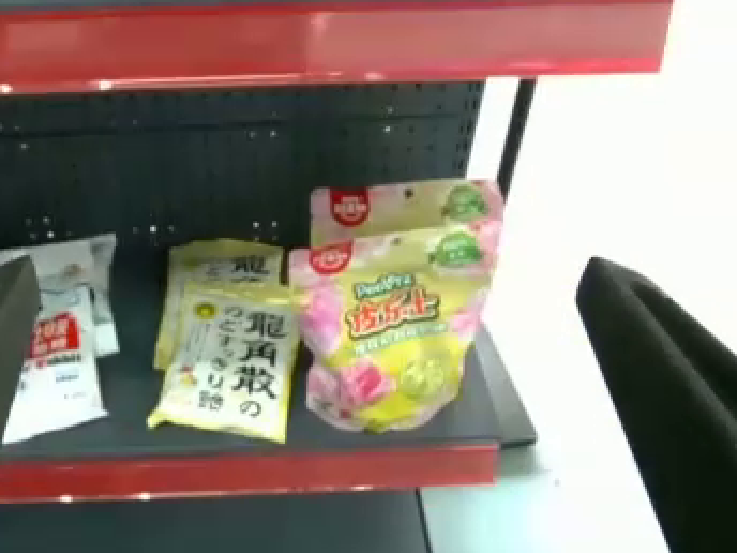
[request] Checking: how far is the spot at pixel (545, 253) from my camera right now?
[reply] 73.0 in
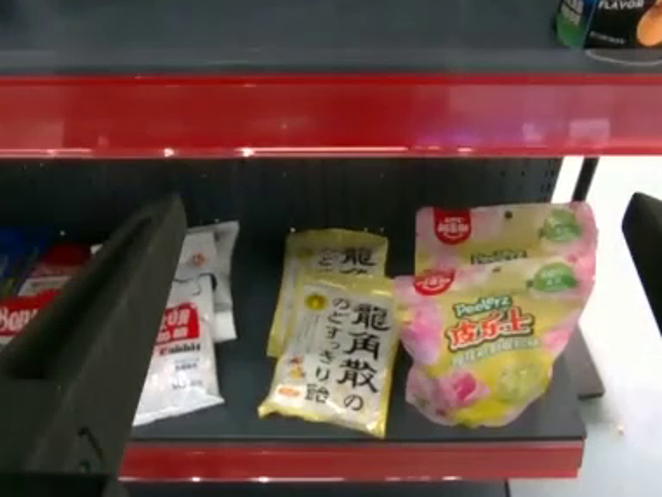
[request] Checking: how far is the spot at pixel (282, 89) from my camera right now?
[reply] 10.7 in
